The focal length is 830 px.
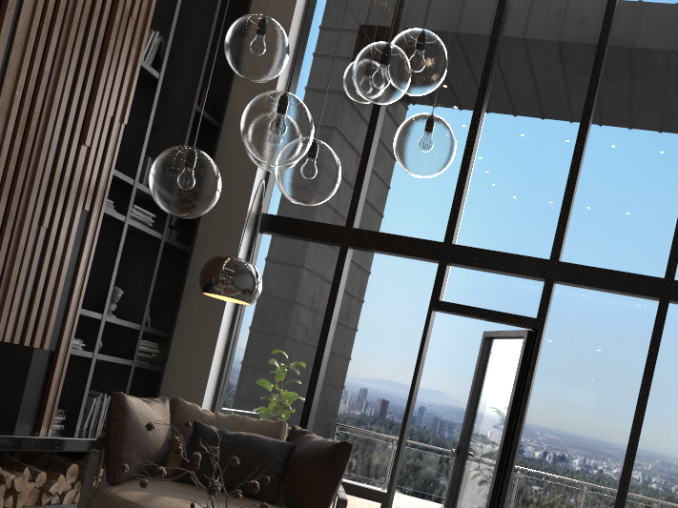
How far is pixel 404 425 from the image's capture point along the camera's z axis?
648 cm

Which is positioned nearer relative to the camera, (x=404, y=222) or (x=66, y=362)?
(x=66, y=362)

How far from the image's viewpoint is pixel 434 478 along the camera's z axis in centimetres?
1093

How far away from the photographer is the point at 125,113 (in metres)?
5.96

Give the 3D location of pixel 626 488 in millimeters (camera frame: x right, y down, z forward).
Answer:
(2102, 1697, 5822)

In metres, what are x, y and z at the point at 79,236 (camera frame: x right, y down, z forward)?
(-1.71, -0.10, 5.70)

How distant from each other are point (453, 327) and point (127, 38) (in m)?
19.5

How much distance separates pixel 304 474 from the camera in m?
4.79

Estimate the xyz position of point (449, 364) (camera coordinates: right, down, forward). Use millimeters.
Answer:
(3249, 3236, 24242)

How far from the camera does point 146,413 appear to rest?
4.77m

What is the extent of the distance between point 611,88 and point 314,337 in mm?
3093

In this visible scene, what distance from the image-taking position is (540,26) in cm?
701

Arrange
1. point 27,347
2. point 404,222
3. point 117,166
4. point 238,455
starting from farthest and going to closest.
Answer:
point 404,222
point 117,166
point 27,347
point 238,455

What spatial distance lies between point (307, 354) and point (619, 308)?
8.36 feet

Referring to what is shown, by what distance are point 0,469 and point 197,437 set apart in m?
1.21

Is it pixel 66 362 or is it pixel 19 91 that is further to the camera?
pixel 66 362

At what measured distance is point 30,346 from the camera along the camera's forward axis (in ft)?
17.8

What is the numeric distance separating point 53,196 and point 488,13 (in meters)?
3.84

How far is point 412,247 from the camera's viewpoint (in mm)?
6814

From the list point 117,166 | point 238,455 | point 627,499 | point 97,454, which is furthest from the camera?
point 117,166

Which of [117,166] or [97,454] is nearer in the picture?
[97,454]

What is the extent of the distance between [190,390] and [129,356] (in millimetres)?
606

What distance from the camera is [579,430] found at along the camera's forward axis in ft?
20.1
